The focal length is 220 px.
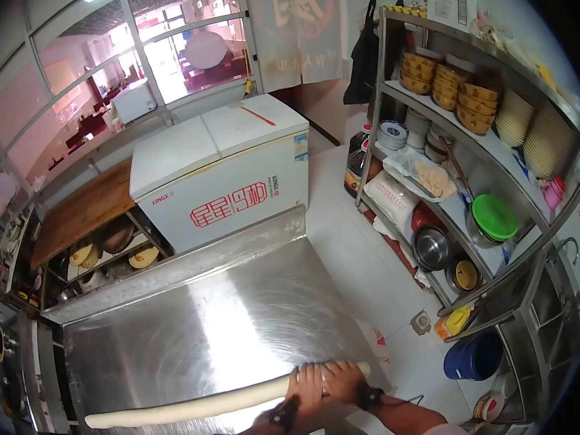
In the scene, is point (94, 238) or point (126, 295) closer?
point (126, 295)

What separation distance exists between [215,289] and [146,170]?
1190 millimetres

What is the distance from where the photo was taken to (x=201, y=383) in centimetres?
47.4

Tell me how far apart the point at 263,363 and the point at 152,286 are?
43.5 centimetres

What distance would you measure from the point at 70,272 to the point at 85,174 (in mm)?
799

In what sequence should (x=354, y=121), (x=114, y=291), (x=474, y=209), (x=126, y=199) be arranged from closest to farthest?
1. (x=114, y=291)
2. (x=474, y=209)
3. (x=126, y=199)
4. (x=354, y=121)

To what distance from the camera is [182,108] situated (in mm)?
1373

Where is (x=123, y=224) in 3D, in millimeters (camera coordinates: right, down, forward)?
(-1155, 39, 1238)

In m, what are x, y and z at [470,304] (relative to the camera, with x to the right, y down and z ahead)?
(1.205, 0.549, 1.013)

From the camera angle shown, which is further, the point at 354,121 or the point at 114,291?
the point at 354,121

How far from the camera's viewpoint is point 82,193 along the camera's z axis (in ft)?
3.267

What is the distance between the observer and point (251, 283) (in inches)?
26.81

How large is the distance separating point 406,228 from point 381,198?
0.290 metres

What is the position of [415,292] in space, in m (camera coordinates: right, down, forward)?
(0.925, 0.530, 1.363)

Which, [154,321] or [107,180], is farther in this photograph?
[107,180]

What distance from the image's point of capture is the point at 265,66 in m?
1.475

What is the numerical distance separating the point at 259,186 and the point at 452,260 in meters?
1.420

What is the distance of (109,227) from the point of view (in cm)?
121.5

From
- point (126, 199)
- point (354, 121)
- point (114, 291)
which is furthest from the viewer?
point (354, 121)

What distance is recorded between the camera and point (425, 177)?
114.0 centimetres

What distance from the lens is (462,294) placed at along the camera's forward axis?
3.476 ft

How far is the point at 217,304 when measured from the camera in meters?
0.627

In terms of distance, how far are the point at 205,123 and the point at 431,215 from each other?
1712 millimetres
